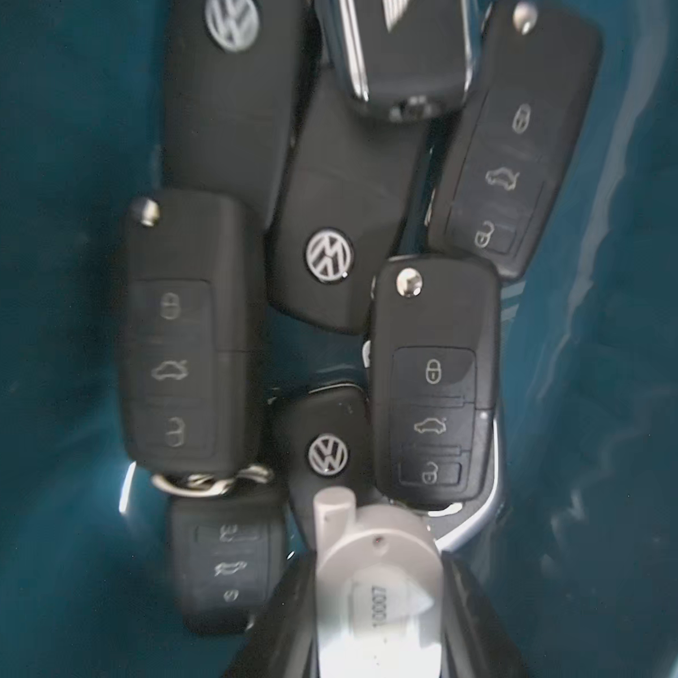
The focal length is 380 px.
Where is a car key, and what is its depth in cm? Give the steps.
Position in the image: (517, 128)
Endpoints: (459, 119), (571, 155)
Apparent span = sqrt((571 - 459)^2 + (155 - 119)^2) = 118 px
Real span: about 2.9 cm
Distance = focal length * real span / apparent span = 380 * 2.9 / 118 = 9.3 cm
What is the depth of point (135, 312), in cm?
8.3
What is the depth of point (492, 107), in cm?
8.9
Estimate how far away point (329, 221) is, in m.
0.09
